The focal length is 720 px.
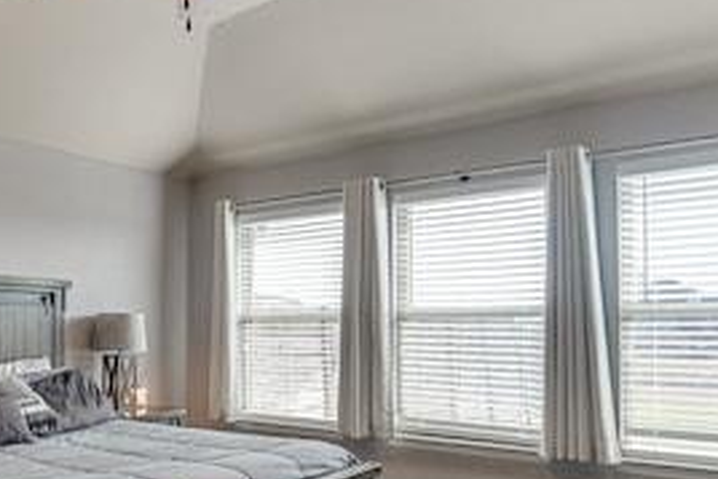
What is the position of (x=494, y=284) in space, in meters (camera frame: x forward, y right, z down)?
(4.53, 0.72, 0.29)

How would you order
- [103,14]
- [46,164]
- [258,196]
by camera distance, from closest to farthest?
[103,14] < [46,164] < [258,196]

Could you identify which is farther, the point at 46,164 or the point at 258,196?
the point at 258,196

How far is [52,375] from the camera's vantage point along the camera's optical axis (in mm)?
3615

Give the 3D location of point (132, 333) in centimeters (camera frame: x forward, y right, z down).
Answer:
(453, -151, 62)

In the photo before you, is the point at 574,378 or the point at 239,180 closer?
the point at 574,378

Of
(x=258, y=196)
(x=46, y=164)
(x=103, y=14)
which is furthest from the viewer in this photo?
(x=258, y=196)

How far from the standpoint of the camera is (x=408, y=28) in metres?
4.09

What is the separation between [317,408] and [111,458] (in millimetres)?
2455

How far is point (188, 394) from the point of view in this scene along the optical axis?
5.41m

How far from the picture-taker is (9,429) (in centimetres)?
288

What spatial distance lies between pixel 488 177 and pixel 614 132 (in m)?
0.66

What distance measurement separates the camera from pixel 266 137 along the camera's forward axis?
5072mm

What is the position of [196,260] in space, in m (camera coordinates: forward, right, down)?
(5.53, -1.29, 0.17)

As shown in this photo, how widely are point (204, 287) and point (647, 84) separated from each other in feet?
10.1

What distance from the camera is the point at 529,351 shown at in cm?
440

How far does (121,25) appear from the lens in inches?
155

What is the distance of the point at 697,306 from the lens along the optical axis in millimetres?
4053

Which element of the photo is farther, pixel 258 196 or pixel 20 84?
pixel 258 196

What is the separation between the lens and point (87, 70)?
4.08 m

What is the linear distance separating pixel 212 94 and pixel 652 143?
2.52 meters

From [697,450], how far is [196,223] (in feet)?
11.5

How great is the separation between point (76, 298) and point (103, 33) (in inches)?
70.2
